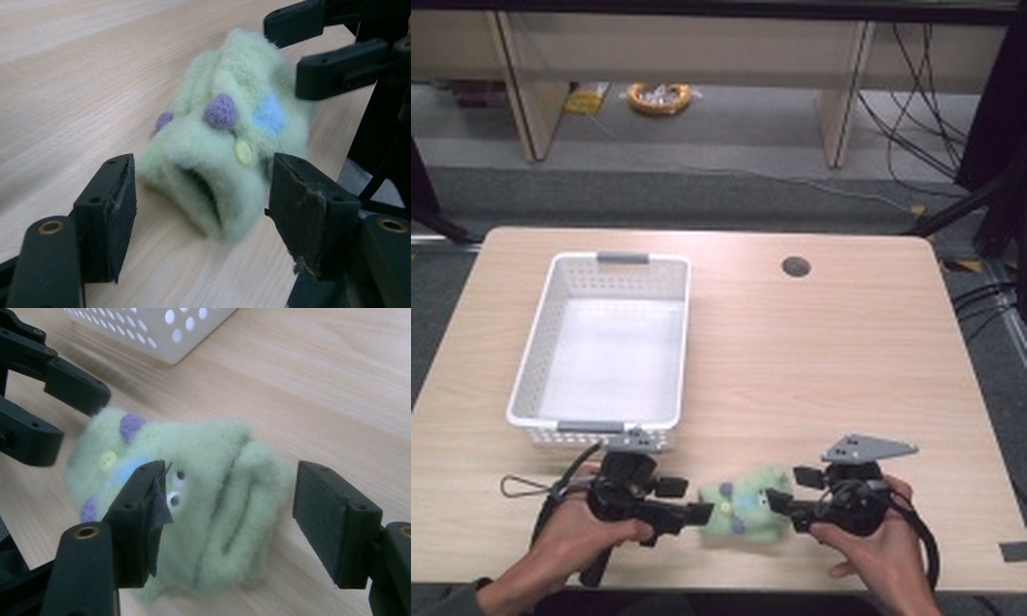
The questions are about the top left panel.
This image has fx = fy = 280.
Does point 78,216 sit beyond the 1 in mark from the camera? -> yes
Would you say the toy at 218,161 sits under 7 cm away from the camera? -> no
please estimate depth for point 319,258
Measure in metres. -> 0.072 m
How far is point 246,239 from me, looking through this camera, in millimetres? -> 159 mm
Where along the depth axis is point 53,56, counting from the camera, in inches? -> 5.7 in
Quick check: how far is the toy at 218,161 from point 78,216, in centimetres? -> 6.6 cm
